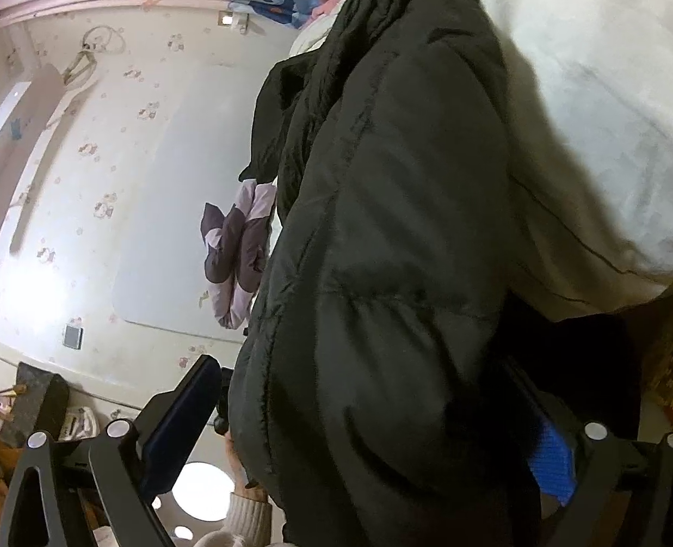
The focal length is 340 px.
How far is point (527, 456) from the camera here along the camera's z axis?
7.3cm

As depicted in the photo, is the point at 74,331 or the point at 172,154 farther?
the point at 172,154

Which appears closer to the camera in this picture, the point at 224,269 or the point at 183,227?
the point at 224,269

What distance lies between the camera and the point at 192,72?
1400 millimetres

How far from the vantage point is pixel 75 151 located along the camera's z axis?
1153 mm

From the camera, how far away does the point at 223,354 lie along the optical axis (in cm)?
111.4

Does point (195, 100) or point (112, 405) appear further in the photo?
point (195, 100)

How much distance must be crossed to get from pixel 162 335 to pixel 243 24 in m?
1.38

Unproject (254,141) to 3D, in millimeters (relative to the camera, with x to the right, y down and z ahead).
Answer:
(-278, -438, 1036)

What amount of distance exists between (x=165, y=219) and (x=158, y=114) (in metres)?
0.58

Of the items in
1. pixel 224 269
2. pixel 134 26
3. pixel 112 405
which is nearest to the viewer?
pixel 224 269

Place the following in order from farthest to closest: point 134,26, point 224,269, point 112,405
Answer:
point 134,26, point 112,405, point 224,269

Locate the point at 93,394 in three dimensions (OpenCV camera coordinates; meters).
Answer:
(-0.909, 0.450, 0.946)

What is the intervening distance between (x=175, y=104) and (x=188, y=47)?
1.178ft

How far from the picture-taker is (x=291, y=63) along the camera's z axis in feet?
2.83

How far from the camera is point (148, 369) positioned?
1.04 metres

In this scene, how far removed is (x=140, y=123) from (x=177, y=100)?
0.692 feet

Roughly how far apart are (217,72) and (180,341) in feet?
4.35

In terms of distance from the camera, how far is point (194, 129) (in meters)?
1.32

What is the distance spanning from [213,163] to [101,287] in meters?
0.69

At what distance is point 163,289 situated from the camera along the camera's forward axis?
3.663 feet

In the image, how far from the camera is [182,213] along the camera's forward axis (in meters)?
1.21

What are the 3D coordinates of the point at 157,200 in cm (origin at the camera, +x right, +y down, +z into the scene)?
(-72.5, -28.8, 119.5)
